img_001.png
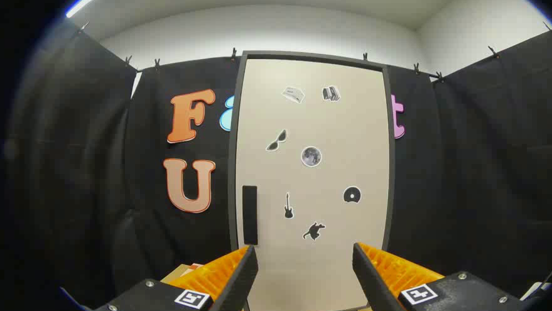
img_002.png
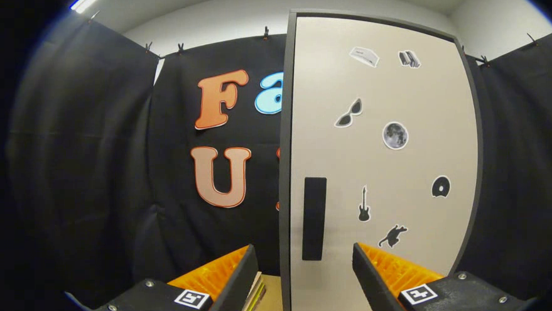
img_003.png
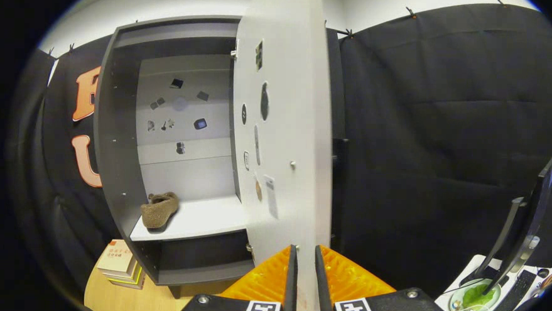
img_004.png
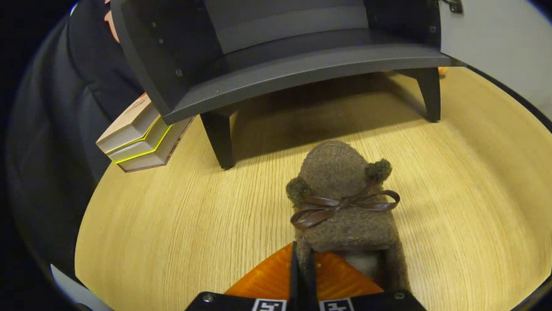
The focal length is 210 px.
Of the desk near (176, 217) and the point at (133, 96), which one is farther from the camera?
the point at (133, 96)

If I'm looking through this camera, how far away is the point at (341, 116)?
0.286 metres

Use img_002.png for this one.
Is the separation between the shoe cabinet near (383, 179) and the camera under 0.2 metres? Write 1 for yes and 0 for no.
0

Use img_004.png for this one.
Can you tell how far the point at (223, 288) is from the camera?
0.151 metres

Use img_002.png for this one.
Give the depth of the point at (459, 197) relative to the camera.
0.247 metres

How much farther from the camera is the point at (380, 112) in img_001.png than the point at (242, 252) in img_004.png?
0.258 metres

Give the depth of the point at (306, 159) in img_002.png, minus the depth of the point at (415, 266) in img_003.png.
-0.455 metres

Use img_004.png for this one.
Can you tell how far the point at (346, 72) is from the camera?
0.166 metres

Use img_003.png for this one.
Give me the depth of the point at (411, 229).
0.797 metres

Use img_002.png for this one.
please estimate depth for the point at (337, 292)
0.275 metres

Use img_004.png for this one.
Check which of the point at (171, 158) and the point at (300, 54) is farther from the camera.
the point at (171, 158)

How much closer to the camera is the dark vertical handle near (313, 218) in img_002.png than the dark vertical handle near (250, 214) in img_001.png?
0.127 metres

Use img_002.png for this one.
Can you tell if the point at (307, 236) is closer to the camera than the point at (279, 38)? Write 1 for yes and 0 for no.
1

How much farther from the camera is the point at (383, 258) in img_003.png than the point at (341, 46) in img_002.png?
0.641 metres

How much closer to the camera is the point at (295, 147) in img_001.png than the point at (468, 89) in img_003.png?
0.076 metres

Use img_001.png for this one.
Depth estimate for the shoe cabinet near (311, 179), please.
0.421 metres

